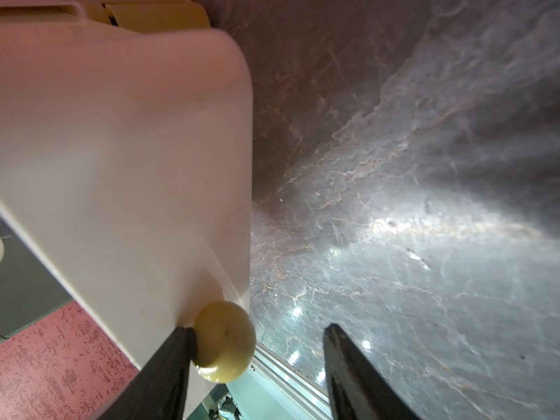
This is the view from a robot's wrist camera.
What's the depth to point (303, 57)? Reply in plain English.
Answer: Point (303, 57) sits about 5.0 in away.
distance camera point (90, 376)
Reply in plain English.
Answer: 24.7 in.
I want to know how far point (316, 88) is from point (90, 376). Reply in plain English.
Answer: Around 35.7 in, point to point.
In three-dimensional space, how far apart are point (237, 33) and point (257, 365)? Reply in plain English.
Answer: Just about 18.9 in.
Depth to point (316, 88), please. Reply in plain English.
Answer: It's about 5.1 in away.
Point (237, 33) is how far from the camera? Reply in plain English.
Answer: 5.9 in or so.
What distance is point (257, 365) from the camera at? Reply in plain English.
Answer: I'd say 17.5 in.
